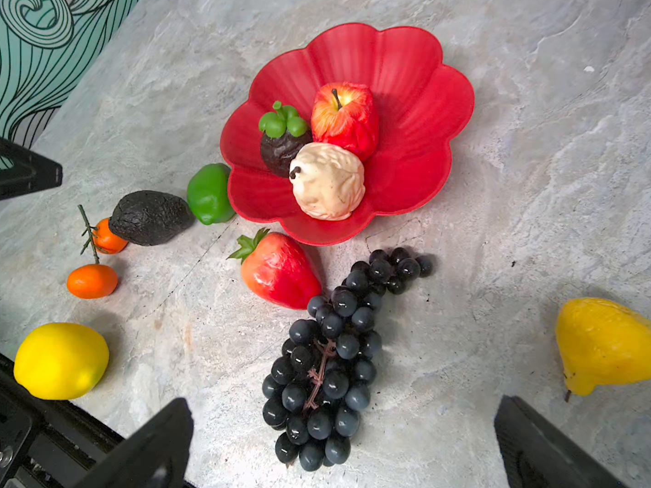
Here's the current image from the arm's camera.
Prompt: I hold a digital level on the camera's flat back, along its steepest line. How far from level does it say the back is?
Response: 29°

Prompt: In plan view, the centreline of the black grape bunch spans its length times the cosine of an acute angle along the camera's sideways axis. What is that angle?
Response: 60°

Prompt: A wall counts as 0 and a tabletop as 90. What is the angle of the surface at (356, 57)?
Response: 43°

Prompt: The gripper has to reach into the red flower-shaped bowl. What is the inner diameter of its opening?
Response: 0.233 m

